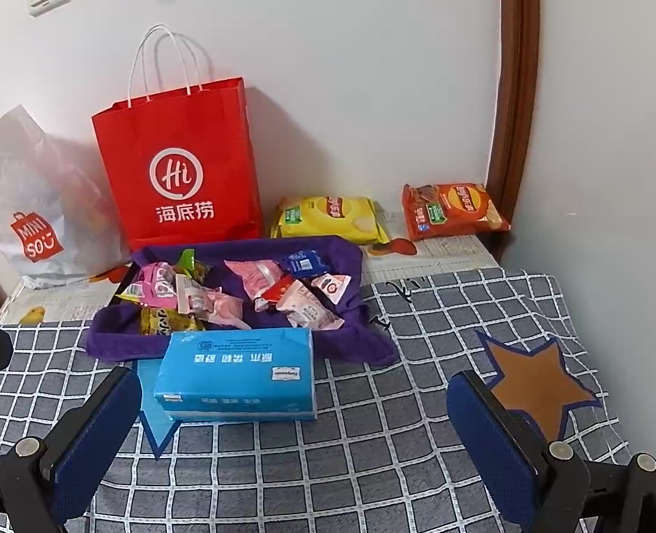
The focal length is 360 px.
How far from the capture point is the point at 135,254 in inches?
20.45

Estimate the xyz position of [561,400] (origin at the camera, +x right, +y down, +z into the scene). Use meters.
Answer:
(0.270, 0.150, 0.330)

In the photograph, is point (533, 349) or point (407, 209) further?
point (407, 209)

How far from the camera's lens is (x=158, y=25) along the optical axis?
0.43 meters

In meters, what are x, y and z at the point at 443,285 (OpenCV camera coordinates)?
(0.166, 0.027, 0.502)

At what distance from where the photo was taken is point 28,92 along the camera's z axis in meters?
0.43

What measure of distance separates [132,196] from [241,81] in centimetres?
24.5

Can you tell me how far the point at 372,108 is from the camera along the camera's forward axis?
580 millimetres

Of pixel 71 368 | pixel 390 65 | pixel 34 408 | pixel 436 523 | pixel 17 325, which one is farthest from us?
pixel 390 65

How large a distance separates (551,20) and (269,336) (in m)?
0.65

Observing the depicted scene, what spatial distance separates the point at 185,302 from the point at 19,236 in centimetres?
36.8

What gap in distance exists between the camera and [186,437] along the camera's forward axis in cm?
32.1

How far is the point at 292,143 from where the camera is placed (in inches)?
23.68

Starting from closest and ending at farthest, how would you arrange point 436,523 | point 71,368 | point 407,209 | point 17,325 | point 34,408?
point 436,523 → point 34,408 → point 71,368 → point 17,325 → point 407,209

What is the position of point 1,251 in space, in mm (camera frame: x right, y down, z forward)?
(-592, -29, 458)

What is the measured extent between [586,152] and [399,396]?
0.45 metres

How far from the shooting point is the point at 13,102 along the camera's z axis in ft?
1.42

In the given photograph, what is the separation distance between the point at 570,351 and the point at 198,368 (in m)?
0.47

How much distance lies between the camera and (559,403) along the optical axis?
0.33 m

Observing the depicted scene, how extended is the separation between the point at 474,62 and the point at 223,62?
1.432 ft

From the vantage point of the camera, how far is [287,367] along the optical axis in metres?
0.33

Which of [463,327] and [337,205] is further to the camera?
[337,205]

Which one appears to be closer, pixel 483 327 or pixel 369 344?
pixel 369 344
